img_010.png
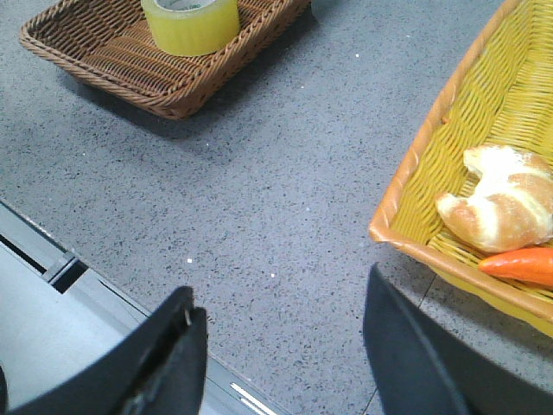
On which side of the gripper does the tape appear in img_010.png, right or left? left
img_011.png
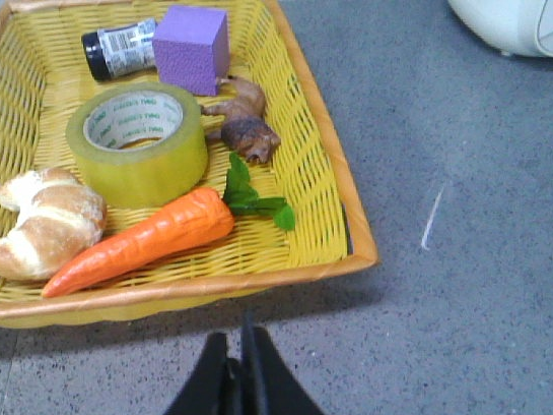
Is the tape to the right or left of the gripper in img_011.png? left
